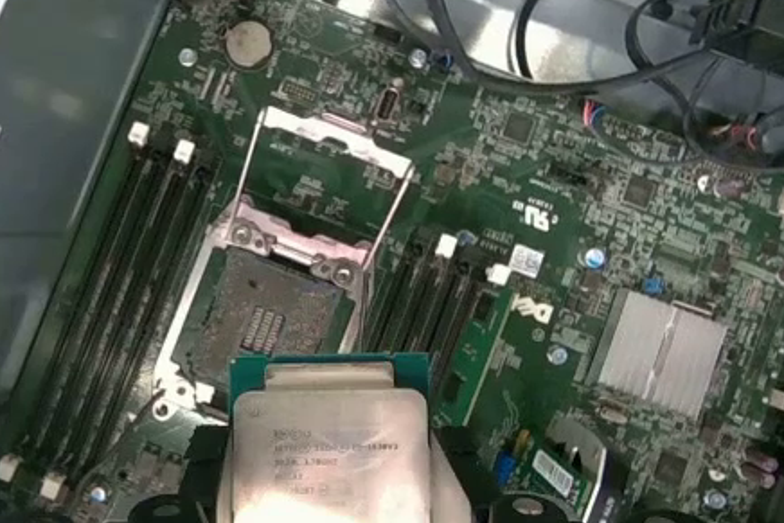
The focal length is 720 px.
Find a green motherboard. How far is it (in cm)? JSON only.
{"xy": [525, 261], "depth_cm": 30.5}
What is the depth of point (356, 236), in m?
0.308
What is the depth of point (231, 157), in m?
0.311
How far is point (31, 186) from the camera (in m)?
0.249
